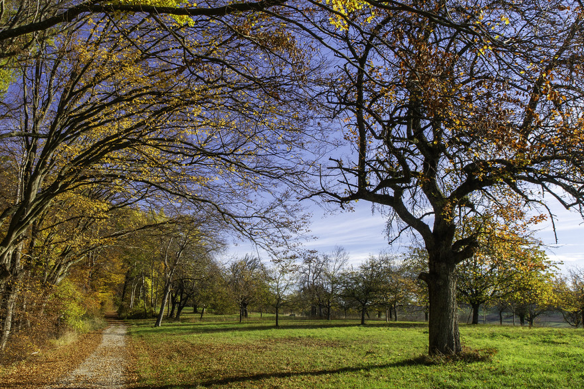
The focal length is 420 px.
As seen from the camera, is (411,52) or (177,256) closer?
(411,52)

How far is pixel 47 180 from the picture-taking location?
14.5 meters

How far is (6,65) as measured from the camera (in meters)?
8.84

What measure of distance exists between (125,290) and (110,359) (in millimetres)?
40406

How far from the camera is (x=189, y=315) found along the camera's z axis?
5949 centimetres

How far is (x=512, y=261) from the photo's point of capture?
42.6 ft

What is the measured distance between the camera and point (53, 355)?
54.4ft

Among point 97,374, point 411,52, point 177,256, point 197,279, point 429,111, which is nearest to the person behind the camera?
point 411,52

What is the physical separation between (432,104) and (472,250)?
313 inches

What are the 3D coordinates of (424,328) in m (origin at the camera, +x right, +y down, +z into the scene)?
(8.56, 9.00, 33.70)

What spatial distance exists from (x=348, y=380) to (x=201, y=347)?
10.1m

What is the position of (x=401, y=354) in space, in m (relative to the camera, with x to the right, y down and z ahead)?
(3.32, 5.13, 15.96)

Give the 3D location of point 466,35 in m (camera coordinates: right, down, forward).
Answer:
(1.78, -1.72, 4.75)

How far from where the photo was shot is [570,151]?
10.8 m

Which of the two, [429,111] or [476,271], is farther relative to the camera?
[476,271]

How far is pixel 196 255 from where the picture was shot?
32608 millimetres

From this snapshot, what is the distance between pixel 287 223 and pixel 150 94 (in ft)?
14.2

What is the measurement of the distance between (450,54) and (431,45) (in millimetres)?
1321

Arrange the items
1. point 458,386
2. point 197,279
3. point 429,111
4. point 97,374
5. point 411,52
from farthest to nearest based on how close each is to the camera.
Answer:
point 197,279, point 97,374, point 458,386, point 429,111, point 411,52

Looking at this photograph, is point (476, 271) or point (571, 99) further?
point (476, 271)

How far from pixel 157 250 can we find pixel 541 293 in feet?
98.9

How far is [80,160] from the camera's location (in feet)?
34.0

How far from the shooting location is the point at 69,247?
20892 mm
